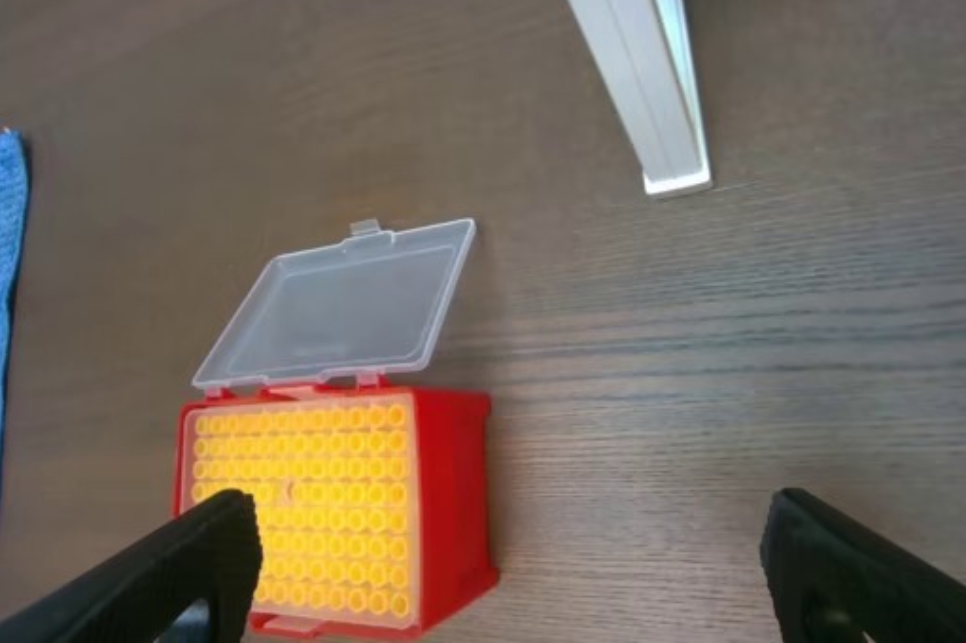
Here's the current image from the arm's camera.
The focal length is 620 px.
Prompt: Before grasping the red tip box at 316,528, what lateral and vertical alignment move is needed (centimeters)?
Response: 7.4 centimetres to the left and 10.9 centimetres down

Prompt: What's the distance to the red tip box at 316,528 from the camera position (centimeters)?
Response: 23.1 centimetres

